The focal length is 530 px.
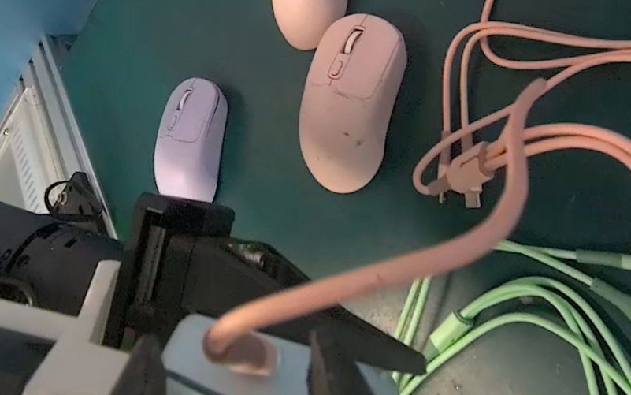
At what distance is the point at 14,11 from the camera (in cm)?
59.0

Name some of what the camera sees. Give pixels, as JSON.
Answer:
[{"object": "plug", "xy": [243, 352]}]

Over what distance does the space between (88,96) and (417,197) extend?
40.6cm

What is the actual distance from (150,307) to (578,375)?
0.705ft

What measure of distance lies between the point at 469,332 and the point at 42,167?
0.502 meters

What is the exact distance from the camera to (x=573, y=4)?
30.0 cm

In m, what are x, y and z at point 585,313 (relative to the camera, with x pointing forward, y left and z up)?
(0.295, -0.124, -0.046)

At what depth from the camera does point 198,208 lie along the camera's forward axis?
0.204m

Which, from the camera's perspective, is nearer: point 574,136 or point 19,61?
point 574,136

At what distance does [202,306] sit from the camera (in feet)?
0.597

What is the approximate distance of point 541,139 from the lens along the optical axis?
0.305m

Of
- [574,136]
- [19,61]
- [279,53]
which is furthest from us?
[19,61]

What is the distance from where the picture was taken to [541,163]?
0.308 m

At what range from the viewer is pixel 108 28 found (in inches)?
22.08

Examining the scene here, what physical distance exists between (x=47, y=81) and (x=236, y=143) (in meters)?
0.345

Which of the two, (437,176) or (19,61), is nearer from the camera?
(437,176)

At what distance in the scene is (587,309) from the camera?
29.3 centimetres

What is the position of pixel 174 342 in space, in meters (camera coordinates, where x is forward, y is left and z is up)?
(0.147, 0.038, -0.035)
